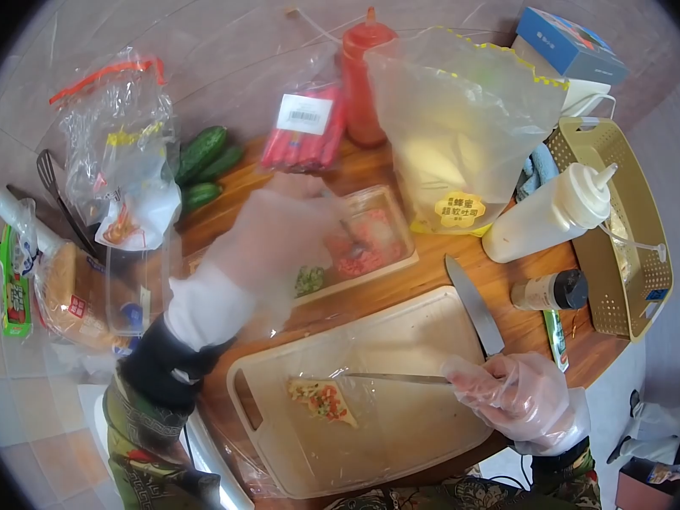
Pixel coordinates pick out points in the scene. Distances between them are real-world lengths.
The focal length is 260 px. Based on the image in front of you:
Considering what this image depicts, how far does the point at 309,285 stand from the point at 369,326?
0.086 metres

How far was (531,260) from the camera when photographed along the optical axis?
30.3 centimetres

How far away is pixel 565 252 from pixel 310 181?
39.0 cm

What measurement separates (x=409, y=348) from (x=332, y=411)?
120mm

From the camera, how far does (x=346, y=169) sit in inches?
14.46

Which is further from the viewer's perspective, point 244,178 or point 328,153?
point 244,178

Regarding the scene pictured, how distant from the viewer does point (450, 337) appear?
0.291 m

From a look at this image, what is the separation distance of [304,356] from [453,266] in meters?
0.218

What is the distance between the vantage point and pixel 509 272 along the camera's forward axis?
30.4 cm

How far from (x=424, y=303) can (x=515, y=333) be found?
0.145 m

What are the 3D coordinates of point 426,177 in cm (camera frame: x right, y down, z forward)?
(8.3, -7.6, 23.6)

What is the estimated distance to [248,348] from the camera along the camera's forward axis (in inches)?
12.05

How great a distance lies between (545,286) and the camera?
21.8 centimetres

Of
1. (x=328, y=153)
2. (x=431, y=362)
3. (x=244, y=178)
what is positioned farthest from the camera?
(x=244, y=178)

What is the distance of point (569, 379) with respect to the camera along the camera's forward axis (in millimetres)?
255

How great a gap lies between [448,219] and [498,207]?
0.203 feet

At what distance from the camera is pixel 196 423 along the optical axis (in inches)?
10.67

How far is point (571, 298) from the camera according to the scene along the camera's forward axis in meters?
0.179

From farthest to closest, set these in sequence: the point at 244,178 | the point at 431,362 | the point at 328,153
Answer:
the point at 244,178 → the point at 328,153 → the point at 431,362

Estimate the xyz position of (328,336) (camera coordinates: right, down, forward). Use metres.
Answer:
(-0.014, 0.098, 0.305)

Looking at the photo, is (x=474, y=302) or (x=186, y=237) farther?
(x=186, y=237)

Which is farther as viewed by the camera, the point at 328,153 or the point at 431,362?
the point at 328,153

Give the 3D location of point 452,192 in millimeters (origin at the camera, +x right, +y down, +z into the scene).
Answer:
(116, -66, 249)
